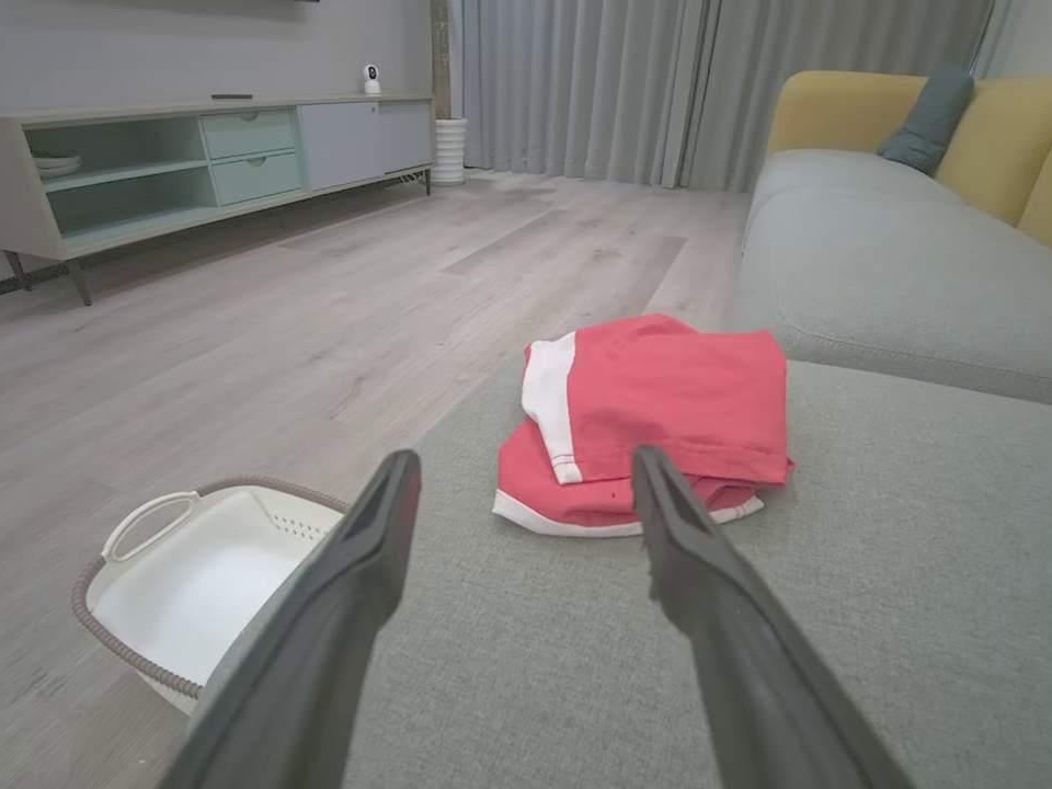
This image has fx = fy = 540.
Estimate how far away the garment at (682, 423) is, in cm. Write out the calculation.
Physical size ≈ 15.7 cm
Endpoints: (516, 430), (783, 419)
Apparent size = √((783 - 516)² + (430 - 419)²) = 267 px
Depth = focal length · physical size / apparent size = 540 · 15.7 / 267 = 31.8 cm
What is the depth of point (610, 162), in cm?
368.7
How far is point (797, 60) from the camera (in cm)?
305.8
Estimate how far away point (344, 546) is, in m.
0.081
